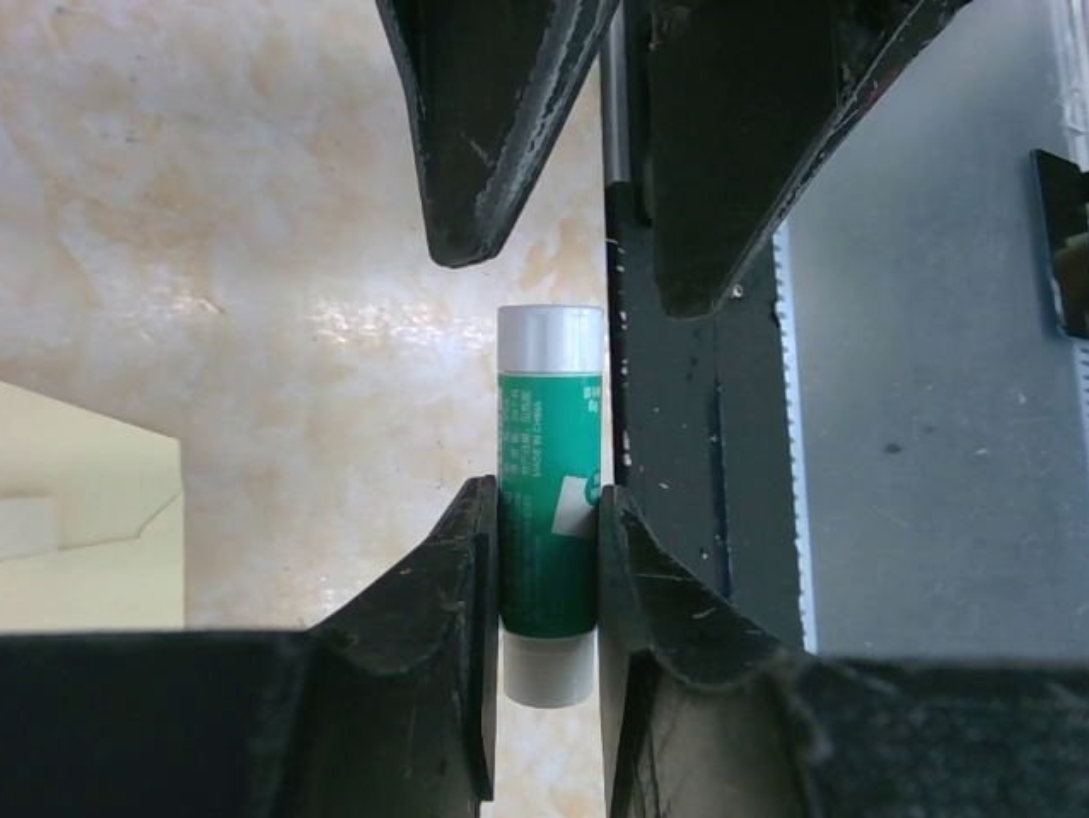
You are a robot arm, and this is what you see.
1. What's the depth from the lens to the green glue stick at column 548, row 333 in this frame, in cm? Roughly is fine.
13 cm.
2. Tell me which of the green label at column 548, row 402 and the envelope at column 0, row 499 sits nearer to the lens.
The green label.
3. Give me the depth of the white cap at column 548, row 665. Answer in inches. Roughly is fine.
5 in.
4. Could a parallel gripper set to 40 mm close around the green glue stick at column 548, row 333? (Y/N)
Y.
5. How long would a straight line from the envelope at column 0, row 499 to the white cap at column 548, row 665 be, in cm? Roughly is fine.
21 cm.
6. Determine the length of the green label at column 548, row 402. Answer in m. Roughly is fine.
0.05 m.
